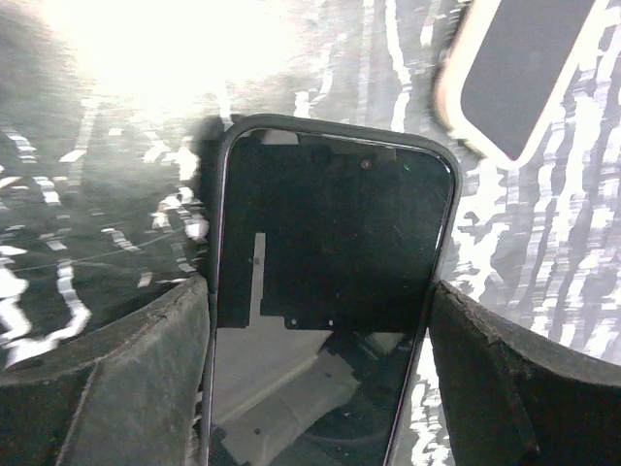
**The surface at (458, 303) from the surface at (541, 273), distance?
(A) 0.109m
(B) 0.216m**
B

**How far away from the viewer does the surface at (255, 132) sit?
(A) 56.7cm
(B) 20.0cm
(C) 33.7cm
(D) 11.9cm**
D

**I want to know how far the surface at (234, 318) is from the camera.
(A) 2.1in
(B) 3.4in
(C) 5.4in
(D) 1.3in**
C

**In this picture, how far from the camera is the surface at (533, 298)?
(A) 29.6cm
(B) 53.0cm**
A

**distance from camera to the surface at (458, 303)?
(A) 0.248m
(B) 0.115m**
B

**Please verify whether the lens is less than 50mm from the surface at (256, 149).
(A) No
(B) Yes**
A

